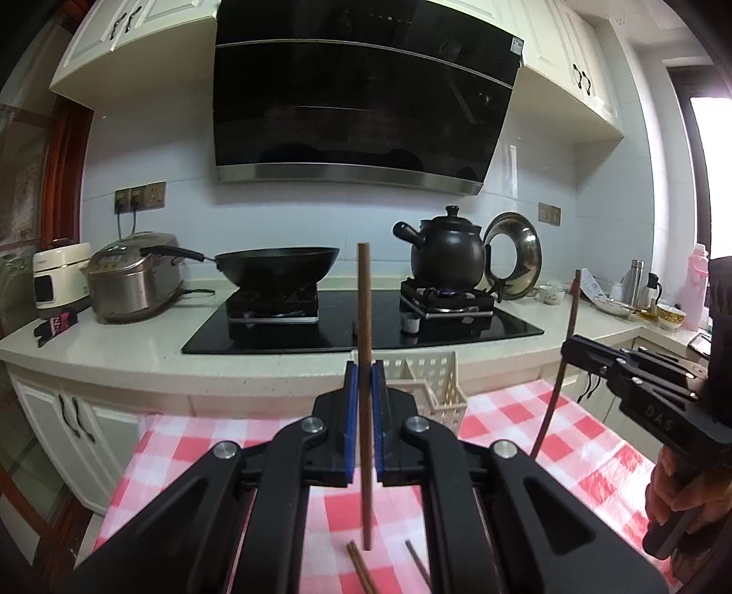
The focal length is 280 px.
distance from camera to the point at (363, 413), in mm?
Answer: 116 millimetres
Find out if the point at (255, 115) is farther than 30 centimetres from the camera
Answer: Yep
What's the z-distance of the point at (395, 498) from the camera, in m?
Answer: 0.288 metres
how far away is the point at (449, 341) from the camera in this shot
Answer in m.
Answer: 0.546 metres
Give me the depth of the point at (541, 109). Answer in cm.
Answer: 82.3 centimetres
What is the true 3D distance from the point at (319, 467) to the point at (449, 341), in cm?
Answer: 51.7 centimetres
